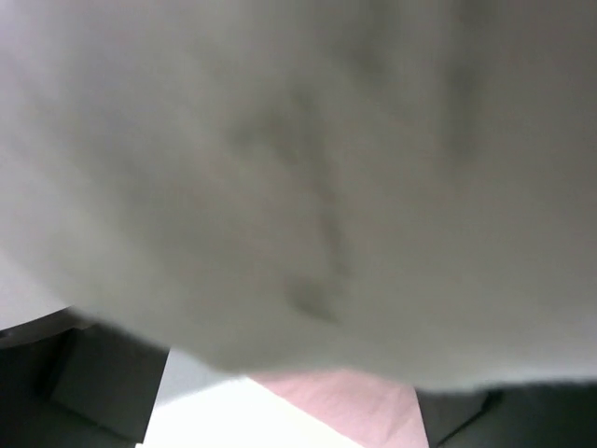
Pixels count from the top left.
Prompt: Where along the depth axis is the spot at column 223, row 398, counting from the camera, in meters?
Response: about 0.172 meters

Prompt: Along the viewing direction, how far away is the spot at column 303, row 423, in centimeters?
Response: about 19.2 centimeters

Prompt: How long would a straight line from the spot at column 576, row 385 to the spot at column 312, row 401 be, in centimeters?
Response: about 15.7 centimeters

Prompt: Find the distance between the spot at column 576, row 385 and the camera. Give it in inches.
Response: about 2.1 inches

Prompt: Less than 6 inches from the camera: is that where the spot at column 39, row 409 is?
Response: yes

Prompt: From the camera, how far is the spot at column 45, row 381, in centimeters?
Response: about 7.0 centimeters

